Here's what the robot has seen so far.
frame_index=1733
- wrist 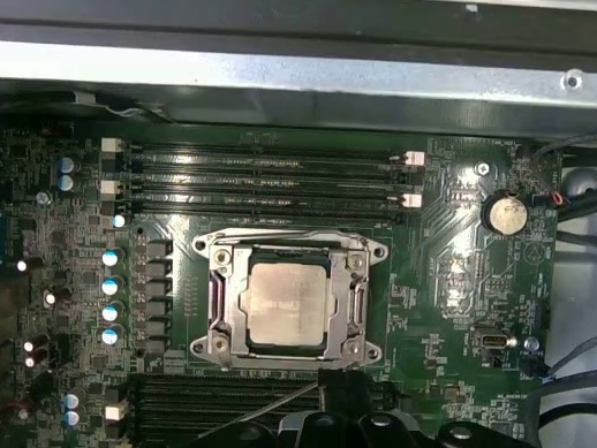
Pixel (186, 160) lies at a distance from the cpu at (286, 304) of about 3.6 inches.
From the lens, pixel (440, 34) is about 3.4 inches away.
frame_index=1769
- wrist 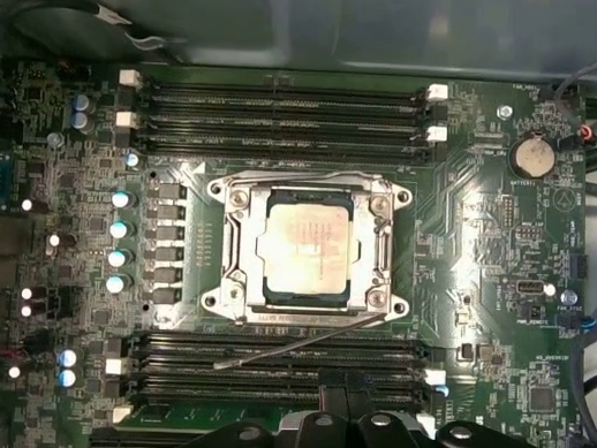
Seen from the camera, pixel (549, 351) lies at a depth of 9.0 inches.
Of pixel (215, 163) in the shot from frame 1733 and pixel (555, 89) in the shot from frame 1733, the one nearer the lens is pixel (555, 89) in the shot from frame 1733.
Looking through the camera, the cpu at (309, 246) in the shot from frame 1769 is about 8.8 inches away.
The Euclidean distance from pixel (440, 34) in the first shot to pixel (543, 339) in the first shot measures 8.7 inches.
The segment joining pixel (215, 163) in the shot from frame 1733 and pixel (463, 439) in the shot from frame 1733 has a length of 7.0 inches.
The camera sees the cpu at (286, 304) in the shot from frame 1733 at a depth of 9.5 inches.
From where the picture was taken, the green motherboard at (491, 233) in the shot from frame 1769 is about 9.1 inches away.
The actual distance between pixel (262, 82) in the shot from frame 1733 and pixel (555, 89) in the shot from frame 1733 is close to 2.3 inches.
